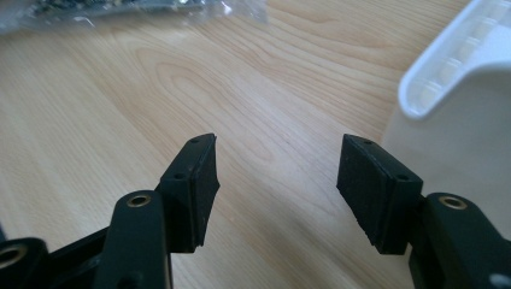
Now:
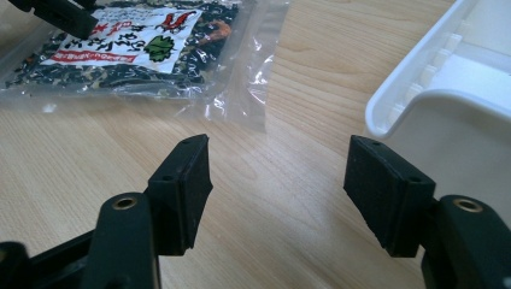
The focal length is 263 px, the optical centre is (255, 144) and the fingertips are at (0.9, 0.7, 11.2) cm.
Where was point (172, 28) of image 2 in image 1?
out of view
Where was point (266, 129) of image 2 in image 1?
[283, 107]
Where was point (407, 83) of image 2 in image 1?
[444, 58]
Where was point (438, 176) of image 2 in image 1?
[473, 164]
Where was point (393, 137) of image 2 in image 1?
[433, 119]
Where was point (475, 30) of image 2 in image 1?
out of view
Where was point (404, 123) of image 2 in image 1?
[449, 102]
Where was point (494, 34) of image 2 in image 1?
out of view
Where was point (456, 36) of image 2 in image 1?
[504, 3]
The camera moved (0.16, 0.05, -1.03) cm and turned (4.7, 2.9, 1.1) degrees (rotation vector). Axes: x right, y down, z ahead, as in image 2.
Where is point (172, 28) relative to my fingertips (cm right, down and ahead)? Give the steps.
Match in image 1: out of view, so can't triangulate
Depth by eye ≈ 24.0 cm
Right of the camera = (x - centre x) × depth / focal length = (172 - 255) × 24.0 / 263 = -7.6 cm
Down from the camera = (y - centre y) × depth / focal length = (28 - 144) × 24.0 / 263 = -10.6 cm
Offset = (right, down, depth) - fingertips = (-7.6, -10.6, 24.0) - (0.9, 0.7, 11.2) = (-8.5, -11.3, 12.8) cm
Is that point where the fingertips would close? no
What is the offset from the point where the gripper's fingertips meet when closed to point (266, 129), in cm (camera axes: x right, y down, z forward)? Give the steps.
Match in image 1: (283, 107)
Lens distortion: small
Corrected for the turn = (283, 107) rotated by (-4.7, -2.9, -1.1) degrees = (269, 129)
Parallax in x = 269 - 266 = 3 px, too small to triangulate
Depth by eye ≈ 18.6 cm
Right of the camera = (x - centre x) × depth / focal length = (266 - 255) × 18.6 / 263 = 0.8 cm
Down from the camera = (y - centre y) × depth / focal length = (129 - 144) × 18.6 / 263 = -1.1 cm
Offset = (right, down, depth) - fingertips = (0.8, -1.1, 18.6) - (0.9, 0.7, 11.2) = (-0.1, -1.8, 7.4) cm
Is that point where the fingertips would close? no
